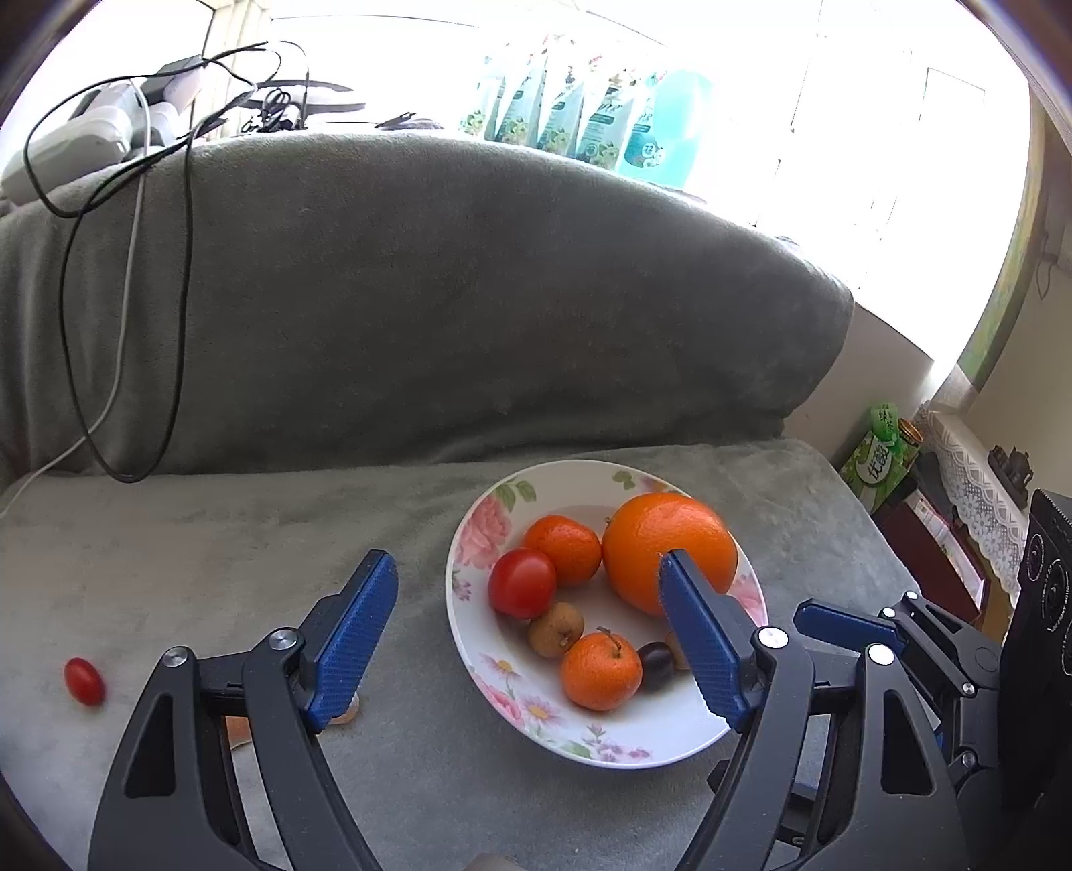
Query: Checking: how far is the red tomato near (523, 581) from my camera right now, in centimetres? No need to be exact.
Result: about 17cm
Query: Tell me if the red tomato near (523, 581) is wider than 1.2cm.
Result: yes
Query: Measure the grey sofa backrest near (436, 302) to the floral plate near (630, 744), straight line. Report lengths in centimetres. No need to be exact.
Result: about 24cm
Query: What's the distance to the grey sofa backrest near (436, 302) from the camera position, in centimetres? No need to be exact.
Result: about 21cm
